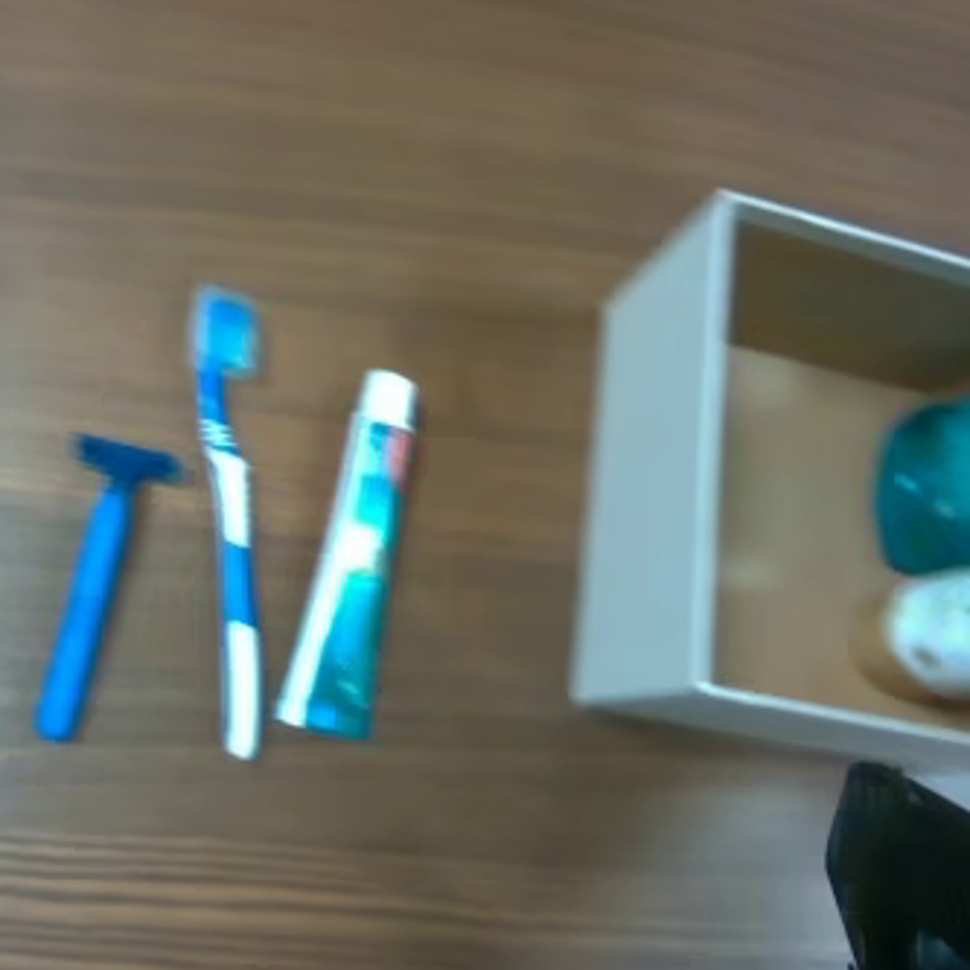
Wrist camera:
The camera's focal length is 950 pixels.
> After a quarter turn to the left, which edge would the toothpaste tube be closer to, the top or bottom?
bottom
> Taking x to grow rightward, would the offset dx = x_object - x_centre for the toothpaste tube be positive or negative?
negative
